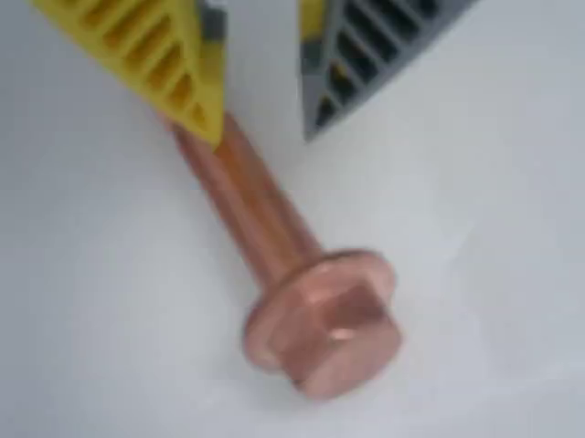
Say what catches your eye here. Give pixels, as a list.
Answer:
- copper bolt [275, 247]

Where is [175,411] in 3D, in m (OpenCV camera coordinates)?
(-0.039, 0.072, 0.151)

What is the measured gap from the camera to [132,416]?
0.485 feet

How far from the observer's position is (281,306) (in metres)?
0.100

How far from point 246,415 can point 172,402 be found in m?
0.029

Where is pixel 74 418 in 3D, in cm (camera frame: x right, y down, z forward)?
(-7.1, 7.0, 14.3)

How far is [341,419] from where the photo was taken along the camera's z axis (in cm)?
16.9

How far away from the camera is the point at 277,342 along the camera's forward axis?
4.12 inches

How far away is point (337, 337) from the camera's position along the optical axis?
0.317ft

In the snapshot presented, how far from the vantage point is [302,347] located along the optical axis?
0.332 feet

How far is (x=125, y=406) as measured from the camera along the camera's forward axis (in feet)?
0.479

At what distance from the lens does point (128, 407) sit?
0.480 feet
